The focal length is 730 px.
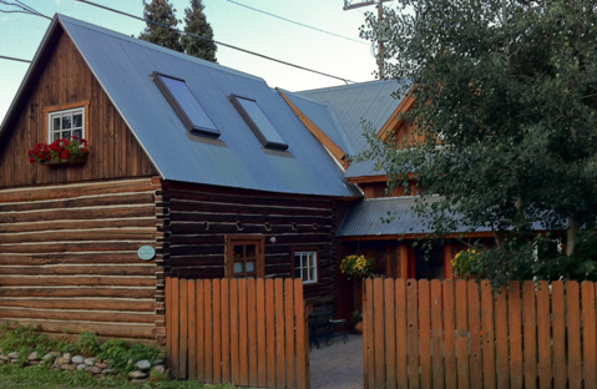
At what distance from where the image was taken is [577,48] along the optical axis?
10.1 metres

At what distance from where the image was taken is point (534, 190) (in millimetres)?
9953

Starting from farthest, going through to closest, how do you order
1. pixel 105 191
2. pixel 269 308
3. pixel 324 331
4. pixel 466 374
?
pixel 324 331
pixel 105 191
pixel 269 308
pixel 466 374

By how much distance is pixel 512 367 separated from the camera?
9865 millimetres

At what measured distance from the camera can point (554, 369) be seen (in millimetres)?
9650

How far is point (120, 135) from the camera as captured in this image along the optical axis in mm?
14530

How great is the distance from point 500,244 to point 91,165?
854cm

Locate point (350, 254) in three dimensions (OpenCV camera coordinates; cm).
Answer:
(144, 167, 2021)

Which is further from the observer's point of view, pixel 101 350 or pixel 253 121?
pixel 253 121

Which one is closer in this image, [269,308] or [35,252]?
[269,308]

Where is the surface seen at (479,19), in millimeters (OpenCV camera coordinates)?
(2618, -2537, 10635)

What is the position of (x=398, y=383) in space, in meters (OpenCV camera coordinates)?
(1.45, 2.75, 10.66)

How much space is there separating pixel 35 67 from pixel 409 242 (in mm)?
10155

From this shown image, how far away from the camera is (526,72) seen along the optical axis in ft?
35.5

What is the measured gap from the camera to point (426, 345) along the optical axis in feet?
34.2

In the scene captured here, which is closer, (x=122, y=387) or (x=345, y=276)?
(x=122, y=387)

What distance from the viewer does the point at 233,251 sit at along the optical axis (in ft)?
53.4

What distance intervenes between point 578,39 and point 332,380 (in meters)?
6.73

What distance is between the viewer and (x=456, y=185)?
10.3 metres

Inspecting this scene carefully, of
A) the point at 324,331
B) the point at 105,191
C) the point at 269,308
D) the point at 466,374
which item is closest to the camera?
the point at 466,374

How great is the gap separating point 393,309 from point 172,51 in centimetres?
1088

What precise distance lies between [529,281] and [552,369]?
1214 mm

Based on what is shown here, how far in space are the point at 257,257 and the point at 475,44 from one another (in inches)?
319
